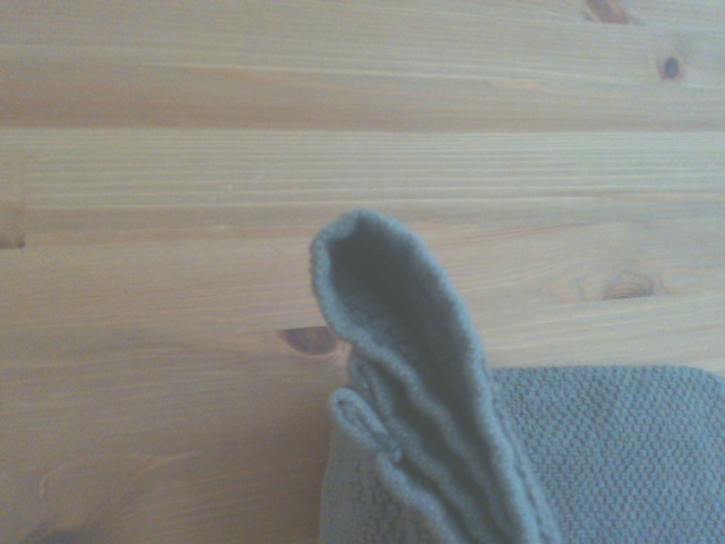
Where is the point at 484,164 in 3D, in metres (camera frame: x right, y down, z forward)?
(0.070, -0.065, 0.387)

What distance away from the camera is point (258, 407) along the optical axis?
0.307 metres

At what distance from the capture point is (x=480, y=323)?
354 mm

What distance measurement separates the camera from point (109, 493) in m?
0.277

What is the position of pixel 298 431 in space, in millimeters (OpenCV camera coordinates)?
(-27, 68, 308)

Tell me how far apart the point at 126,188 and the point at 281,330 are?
9.8 cm

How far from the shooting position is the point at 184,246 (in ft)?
1.055

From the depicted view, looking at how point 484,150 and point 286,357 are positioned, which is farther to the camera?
point 484,150

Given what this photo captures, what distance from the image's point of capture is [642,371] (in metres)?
0.359

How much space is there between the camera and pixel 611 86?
17.16 inches

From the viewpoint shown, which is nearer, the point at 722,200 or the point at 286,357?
the point at 286,357

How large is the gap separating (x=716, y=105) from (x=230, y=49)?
32.0cm

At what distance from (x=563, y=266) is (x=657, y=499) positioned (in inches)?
4.97

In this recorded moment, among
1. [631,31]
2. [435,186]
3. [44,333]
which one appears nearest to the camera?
[44,333]

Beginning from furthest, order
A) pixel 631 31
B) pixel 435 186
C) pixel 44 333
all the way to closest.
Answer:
pixel 631 31 > pixel 435 186 > pixel 44 333

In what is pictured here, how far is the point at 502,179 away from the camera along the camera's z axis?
387 mm

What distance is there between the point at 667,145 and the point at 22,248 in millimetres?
372

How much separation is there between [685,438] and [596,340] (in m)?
0.064

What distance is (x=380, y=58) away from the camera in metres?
0.389

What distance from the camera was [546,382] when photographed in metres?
0.344

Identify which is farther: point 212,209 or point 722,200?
point 722,200

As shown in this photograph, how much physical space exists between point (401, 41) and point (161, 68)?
0.451 ft

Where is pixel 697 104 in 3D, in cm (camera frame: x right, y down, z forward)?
(22.2, -11.5, 45.4)
